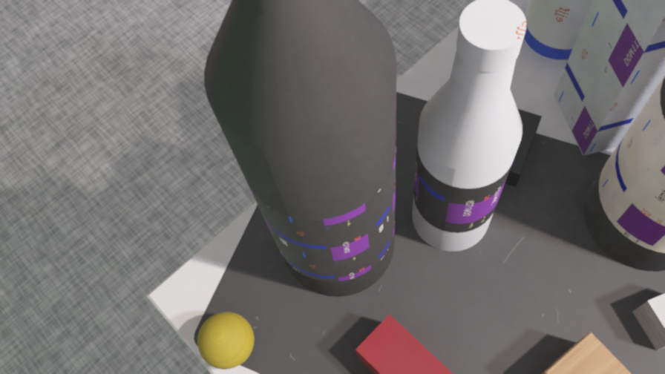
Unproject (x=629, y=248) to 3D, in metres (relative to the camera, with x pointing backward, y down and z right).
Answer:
(-0.448, 0.043, 0.209)

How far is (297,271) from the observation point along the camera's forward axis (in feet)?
1.481

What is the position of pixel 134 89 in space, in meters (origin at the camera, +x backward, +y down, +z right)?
(-1.347, -0.207, -0.419)

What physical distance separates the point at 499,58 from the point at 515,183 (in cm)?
22.6

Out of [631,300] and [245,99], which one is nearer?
[245,99]

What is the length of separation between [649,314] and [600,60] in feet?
0.583

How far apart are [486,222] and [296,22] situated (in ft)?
0.875

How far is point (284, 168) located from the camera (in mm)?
285

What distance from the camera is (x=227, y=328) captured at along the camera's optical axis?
0.437 meters

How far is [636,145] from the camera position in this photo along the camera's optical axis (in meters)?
0.386

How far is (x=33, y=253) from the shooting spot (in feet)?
3.955

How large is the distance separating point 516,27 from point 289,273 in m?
0.272

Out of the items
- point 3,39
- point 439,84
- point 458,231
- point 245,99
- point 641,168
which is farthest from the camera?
point 3,39

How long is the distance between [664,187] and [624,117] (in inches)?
4.25

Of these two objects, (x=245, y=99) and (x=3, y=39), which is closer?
(x=245, y=99)

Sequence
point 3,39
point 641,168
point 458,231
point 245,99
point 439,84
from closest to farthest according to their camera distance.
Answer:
point 245,99
point 641,168
point 458,231
point 439,84
point 3,39

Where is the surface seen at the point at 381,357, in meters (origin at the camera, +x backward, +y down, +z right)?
(-0.430, 0.115, 0.033)

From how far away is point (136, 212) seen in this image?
4.015 feet

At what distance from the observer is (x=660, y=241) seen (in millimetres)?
419

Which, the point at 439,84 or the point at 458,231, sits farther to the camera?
the point at 439,84

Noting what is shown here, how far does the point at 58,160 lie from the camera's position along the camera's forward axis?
1288 mm

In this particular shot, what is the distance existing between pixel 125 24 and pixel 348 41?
1.299m

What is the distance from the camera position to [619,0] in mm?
400
